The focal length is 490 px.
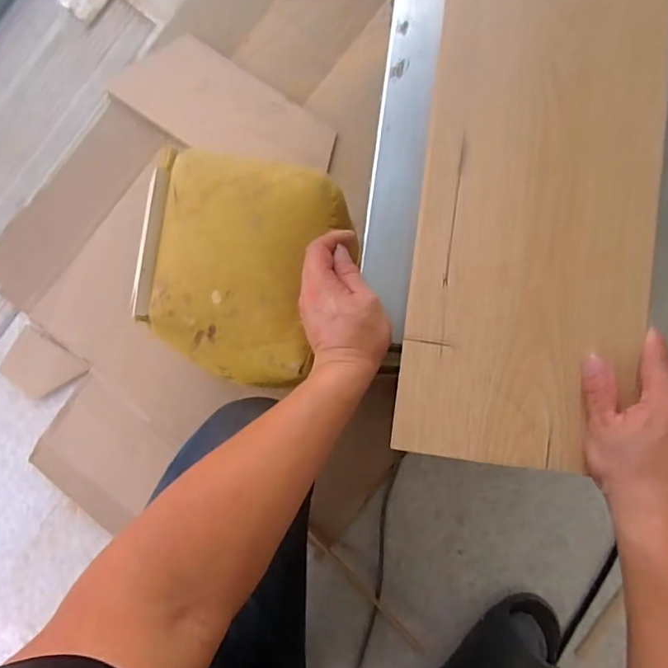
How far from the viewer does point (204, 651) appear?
26.5 cm

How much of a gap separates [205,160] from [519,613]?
2.389ft

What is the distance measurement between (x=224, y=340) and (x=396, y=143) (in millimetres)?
262

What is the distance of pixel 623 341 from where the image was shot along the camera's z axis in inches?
17.09

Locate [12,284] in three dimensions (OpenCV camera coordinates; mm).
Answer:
(-527, -78, 787)

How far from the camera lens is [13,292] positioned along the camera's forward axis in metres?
0.786

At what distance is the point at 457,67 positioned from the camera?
19.44 inches

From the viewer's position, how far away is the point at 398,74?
1.671ft

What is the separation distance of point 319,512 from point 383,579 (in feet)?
0.463

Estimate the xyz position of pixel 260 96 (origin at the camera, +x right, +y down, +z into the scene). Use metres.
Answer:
(-0.117, -0.364, 0.803)

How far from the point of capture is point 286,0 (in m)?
0.839

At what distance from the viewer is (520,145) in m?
0.474

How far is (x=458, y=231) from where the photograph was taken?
46.2 cm

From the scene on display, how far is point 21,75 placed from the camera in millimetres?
816

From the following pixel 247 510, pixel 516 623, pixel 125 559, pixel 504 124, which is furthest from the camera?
pixel 516 623

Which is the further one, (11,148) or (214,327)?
(11,148)

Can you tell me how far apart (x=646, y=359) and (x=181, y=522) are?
392 mm

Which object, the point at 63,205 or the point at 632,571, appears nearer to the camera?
the point at 632,571

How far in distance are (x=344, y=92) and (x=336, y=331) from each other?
52.1cm

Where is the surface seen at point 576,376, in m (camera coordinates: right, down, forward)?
(0.209, 0.040, 0.432)

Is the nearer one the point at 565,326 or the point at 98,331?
the point at 565,326

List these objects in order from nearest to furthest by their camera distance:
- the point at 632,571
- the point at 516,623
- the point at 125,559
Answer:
the point at 125,559
the point at 632,571
the point at 516,623

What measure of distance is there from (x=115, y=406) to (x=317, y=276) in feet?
1.576
